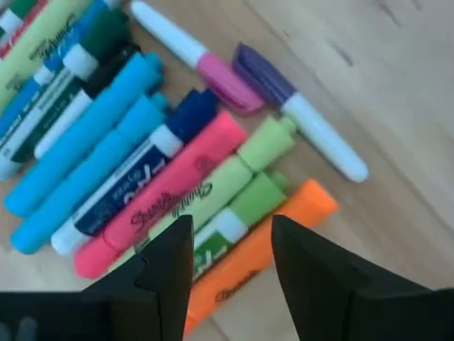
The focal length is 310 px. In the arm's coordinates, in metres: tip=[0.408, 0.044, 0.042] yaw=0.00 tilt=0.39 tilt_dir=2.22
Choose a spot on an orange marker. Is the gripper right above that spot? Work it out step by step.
Orange marker: at (254, 251)
Going straight down, the gripper lands at: (245, 206)
Error right in the picture ≈ 0.005 m
Error up in the picture ≈ -0.022 m
Picture right, in the arm's axes = (cos(yaw), sin(yaw)) = (cos(0.00), sin(0.00)) = (1.000, 0.000)
Picture up, in the arm's axes = (-sin(yaw), cos(yaw)) = (0.000, 1.000)
Move = error right × picture right + error up × picture up = 0.005 × (1.000, 0.000) + (-0.022) × (0.000, 1.000) = (0.005, -0.022) m
Goal = tip + move = (0.408, 0.044) + (0.005, -0.022) = (0.413, 0.022) m
Distance to move = √(0.005² + (-0.022)²) = 0.023 m
Lined up (within 0.02 m)? 0.023 ≥ 0.02, so no
